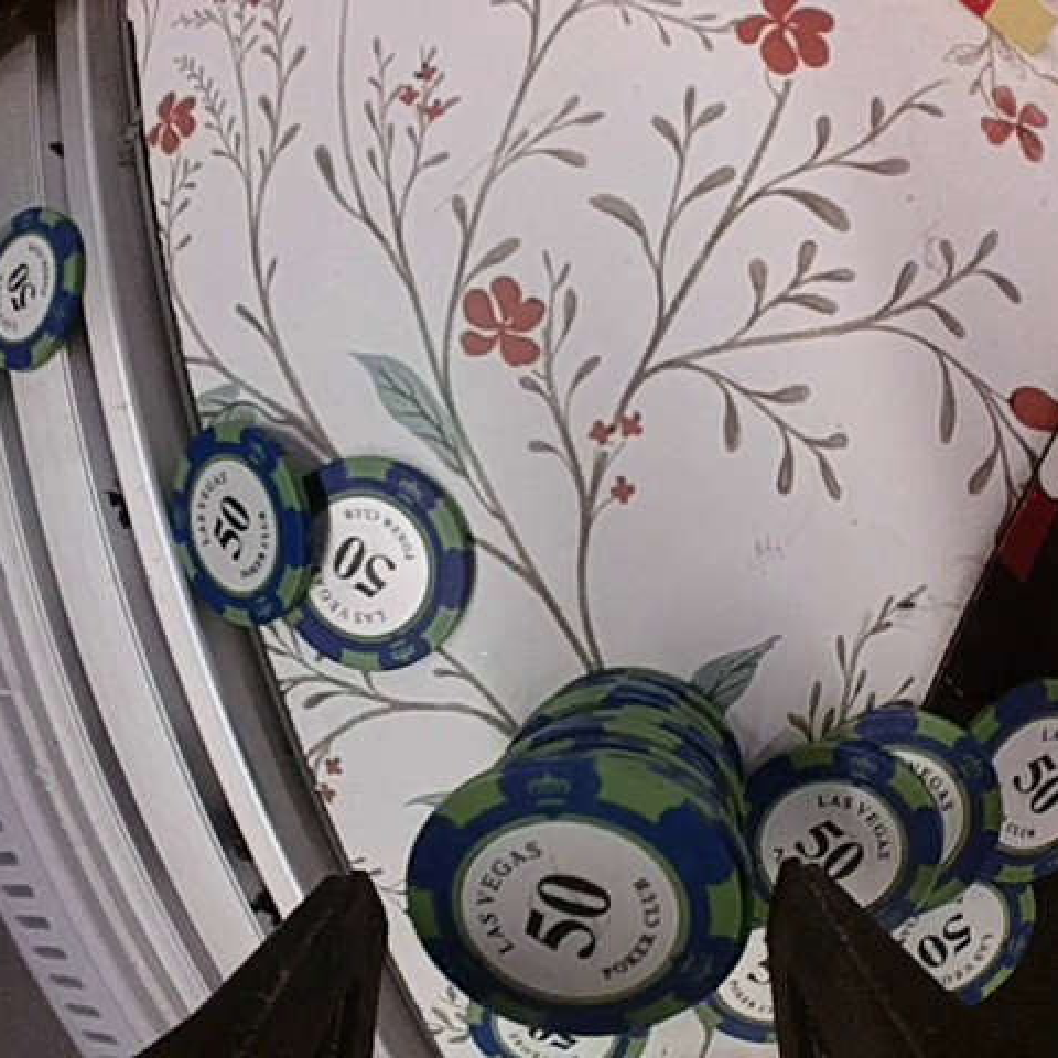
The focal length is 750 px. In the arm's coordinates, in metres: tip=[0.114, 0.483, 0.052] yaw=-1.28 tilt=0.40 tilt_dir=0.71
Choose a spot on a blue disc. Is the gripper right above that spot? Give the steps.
Blue disc: pixel (389, 600)
Going straight down, the gripper lands at: (571, 908)
Gap right in the image ≈ -0.038 m
Gap up in the image ≈ 0.036 m
Image right, in the arm's axes = (cos(yaw), sin(yaw)) = (cos(-1.28), sin(-1.28)) = (0.287, -0.958)
Image up, in the arm's axes = (-sin(yaw), cos(yaw)) = (0.958, 0.287)
Move = gap right · image right + gap up · image up = -0.038 · (0.287, -0.958) + 0.036 · (0.958, 0.287) = (0.024, 0.047) m
Goal = tip + move = (0.114, 0.483) + (0.024, 0.047) = (0.138, 0.530) m
Length of the move = √(0.024² + 0.047²) = 0.053 m
Lined up (within 0.02 m)? 0.053 ≥ 0.02, so no
